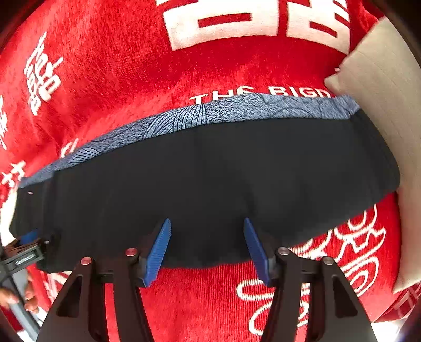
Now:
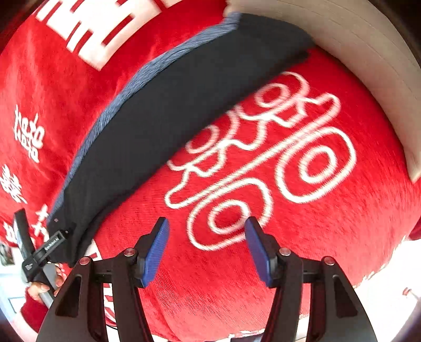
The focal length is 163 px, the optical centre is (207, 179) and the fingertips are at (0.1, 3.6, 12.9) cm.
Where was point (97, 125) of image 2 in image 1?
[144, 128]
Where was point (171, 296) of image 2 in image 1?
out of view
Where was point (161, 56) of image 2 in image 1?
[276, 100]
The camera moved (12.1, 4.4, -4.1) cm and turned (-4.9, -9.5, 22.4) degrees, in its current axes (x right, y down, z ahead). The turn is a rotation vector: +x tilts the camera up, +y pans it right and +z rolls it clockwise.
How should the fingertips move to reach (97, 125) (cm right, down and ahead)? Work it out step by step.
In image 1: (144, 128)
Lens distortion: too large to triangulate
Depth ≈ 22.9 cm
Right of the camera ≈ -19.4 cm
Down from the camera ≈ -9.5 cm
Offset = (right, down, depth) - fingertips = (-19.4, -9.5, 22.9) - (0.1, 3.6, 12.9) = (-19.5, -13.1, 10.0) cm
If I closed now, would that point be between the fingertips? no
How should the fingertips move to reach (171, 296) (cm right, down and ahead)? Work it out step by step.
In image 1: out of view, so can't triangulate
Depth ≈ 13.8 cm
Right of the camera ≈ -3.8 cm
Down from the camera ≈ 12.6 cm
Offset = (right, down, depth) - fingertips = (-3.8, 12.6, 13.8) - (0.1, 3.6, 12.9) = (-3.9, 9.0, 0.9) cm
If I closed now, would that point be between the fingertips? no
